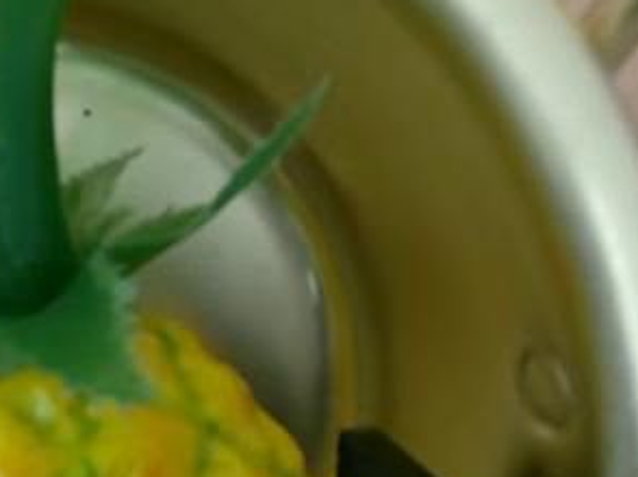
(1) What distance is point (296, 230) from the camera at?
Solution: Point (296, 230) sits about 154 mm away.
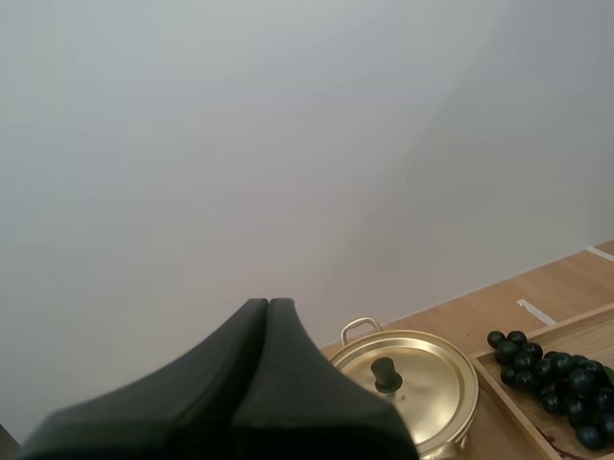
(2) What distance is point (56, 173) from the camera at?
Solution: Point (56, 173) sits about 454 mm away.
